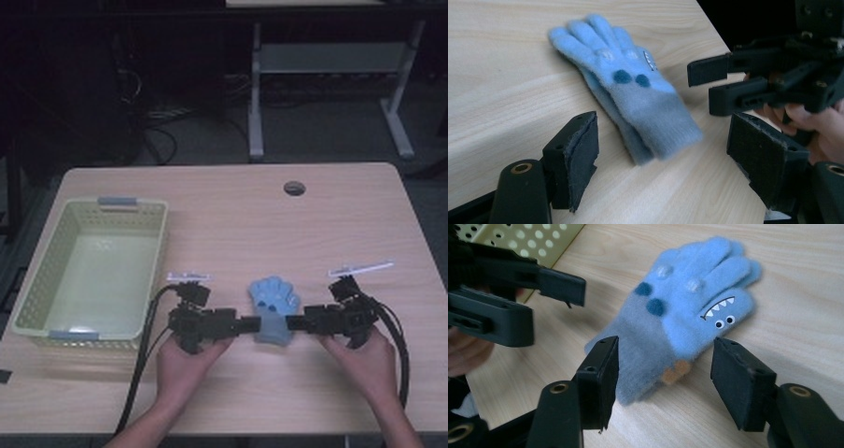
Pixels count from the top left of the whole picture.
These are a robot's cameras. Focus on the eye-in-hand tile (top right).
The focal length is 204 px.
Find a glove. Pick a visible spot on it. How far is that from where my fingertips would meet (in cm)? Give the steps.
Where the fingertips would meet: at (663, 125), depth ≈ 11.4 cm
Glove: at (630, 93), depth ≈ 14.2 cm
Ahead = object depth − fingertip depth = 14.2 − 11.4 = 2.8 cm
Right of the fingertips ≈ -2.0 cm
Down from the fingertips ≈ -2.0 cm
Straight-line distance = √(ahead² + right² + down²) = √(2.8² + (-2.0)² + (-2.0)²) = 4.0 cm
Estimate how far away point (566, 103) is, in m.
0.135
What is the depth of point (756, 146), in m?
0.079
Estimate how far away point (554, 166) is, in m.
0.067
